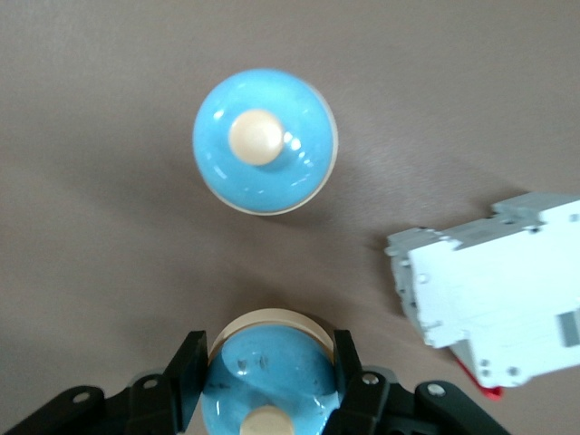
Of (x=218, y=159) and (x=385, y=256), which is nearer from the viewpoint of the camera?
(x=218, y=159)

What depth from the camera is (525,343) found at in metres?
0.140

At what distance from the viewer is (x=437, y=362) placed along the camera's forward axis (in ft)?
0.585

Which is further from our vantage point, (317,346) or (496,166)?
(496,166)

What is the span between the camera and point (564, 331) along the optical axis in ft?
0.458

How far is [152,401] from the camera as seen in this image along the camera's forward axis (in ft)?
0.338

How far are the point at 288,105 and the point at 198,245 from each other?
0.271ft

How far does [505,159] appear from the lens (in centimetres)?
16.4

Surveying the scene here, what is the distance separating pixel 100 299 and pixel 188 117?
0.336 feet

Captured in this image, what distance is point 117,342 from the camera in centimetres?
18.0

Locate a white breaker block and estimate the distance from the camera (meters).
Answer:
(493,286), 0.138 meters

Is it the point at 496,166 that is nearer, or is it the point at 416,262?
the point at 416,262

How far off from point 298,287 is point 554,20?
169mm

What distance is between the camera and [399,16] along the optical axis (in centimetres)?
15.7

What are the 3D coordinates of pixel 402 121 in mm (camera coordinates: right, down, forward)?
(52, -45, 163)

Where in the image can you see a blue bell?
(268, 367)

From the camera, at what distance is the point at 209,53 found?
0.527 feet

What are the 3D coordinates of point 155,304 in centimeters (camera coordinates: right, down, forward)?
(-6.9, 4.4, 17.7)

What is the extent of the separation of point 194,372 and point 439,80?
16.4cm
